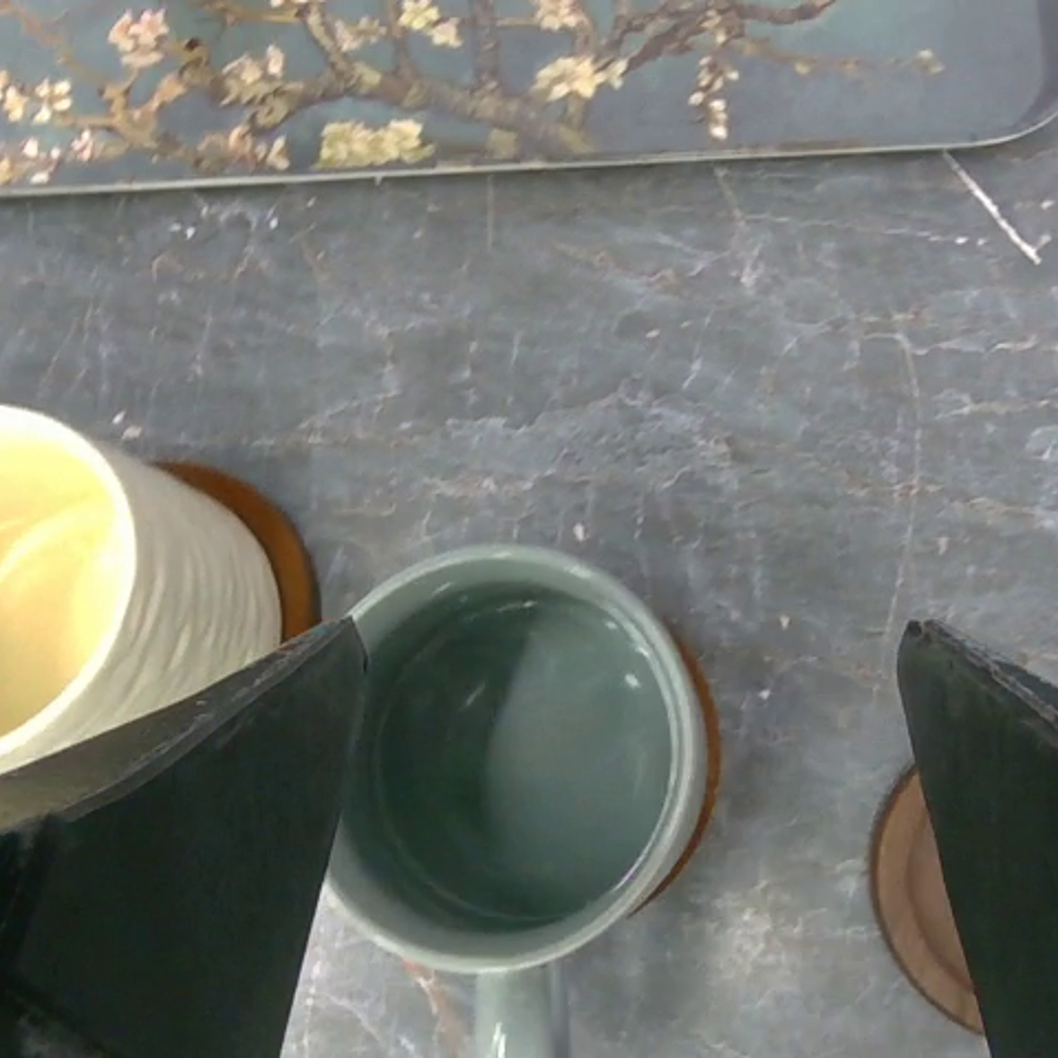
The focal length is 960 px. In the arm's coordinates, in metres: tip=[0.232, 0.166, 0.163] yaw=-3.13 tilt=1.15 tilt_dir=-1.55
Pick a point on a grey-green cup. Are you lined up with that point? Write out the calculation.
Grey-green cup: at (530, 754)
Where the gripper would land if lowered straight down: (653, 713)
Error right in the image ≈ -0.038 m
Error up in the image ≈ -0.012 m
Image right, in the arm's axes = (cos(yaw), sin(yaw)) = (cos(-3.13), sin(-3.13)) = (-1.000, -0.012)
Image up, in the arm's axes = (-sin(yaw), cos(yaw)) = (0.012, -1.000)
Move = error right · image right + error up · image up = -0.038 · (-1.000, -0.012) + (-0.012) · (0.012, -1.000) = (0.038, 0.012) m
Target = tip + move = (0.232, 0.166) + (0.038, 0.012) = (0.270, 0.178) m
Distance to move = √(0.038² + 0.012²) = 0.040 m
Lined up (within 0.02 m)? 0.040 ≥ 0.02, so no
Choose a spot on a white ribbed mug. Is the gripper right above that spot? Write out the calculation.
White ribbed mug: at (3, 594)
Where the gripper would land if lowered straight down: (653, 713)
Error right in the image ≈ -0.187 m
Error up in the image ≈ 0.032 m
Image right, in the arm's axes = (cos(yaw), sin(yaw)) = (cos(-3.13), sin(-3.13)) = (-1.000, -0.012)
Image up, in the arm's axes = (-sin(yaw), cos(yaw)) = (0.012, -1.000)
Move = error right · image right + error up · image up = -0.187 · (-1.000, -0.012) + 0.032 · (0.012, -1.000) = (0.187, -0.030) m
Target = tip + move = (0.232, 0.166) + (0.187, -0.030) = (0.419, 0.136) m
Distance to move = √(0.187² + (-0.030)²) = 0.189 m
Lined up (within 0.02 m)? 0.189 ≥ 0.02, so no
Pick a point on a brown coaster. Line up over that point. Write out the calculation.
Brown coaster: at (907, 869)
Where the gripper would land if lowered straight down: (653, 713)
Error right in the image ≈ 0.074 m
Error up in the image ≈ -0.046 m
Image right, in the arm's axes = (cos(yaw), sin(yaw)) = (cos(-3.13), sin(-3.13)) = (-1.000, -0.012)
Image up, in the arm's axes = (-sin(yaw), cos(yaw)) = (0.012, -1.000)
Move = error right · image right + error up · image up = 0.074 · (-1.000, -0.012) + (-0.046) · (0.012, -1.000) = (-0.075, 0.045) m
Target = tip + move = (0.232, 0.166) + (-0.075, 0.045) = (0.157, 0.211) m
Distance to move = √((-0.075)² + 0.045²) = 0.087 m
Lined up before the move (within 0.02 m)? 0.087 ≥ 0.02, so no
